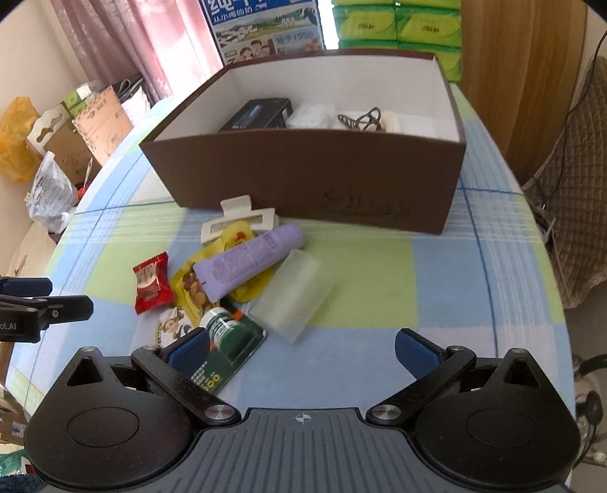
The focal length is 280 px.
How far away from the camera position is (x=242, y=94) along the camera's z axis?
443 millimetres

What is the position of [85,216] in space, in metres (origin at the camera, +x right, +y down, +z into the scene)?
(-0.446, -0.094, 0.453)

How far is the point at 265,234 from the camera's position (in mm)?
281

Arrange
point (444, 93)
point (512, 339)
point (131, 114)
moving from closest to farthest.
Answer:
point (512, 339) < point (444, 93) < point (131, 114)

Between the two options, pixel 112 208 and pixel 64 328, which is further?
pixel 112 208

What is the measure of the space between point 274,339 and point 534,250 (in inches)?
11.80

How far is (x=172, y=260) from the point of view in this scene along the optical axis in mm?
335

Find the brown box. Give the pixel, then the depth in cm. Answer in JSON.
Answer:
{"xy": [311, 178], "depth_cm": 26.3}

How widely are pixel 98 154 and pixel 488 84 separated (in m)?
1.513

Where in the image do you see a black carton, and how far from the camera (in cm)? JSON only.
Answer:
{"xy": [258, 113], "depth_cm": 39.9}

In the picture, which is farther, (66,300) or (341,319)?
(341,319)

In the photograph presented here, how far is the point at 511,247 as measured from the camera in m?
0.251

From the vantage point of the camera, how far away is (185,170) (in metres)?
0.303

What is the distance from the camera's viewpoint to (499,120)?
0.608 meters

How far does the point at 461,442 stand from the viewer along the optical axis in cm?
4.2

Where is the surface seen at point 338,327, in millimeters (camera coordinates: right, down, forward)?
(32, 58, 248)

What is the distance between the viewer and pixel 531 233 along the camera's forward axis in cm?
25.3

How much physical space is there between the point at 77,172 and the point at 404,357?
1.501 meters

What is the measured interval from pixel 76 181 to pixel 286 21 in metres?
1.230
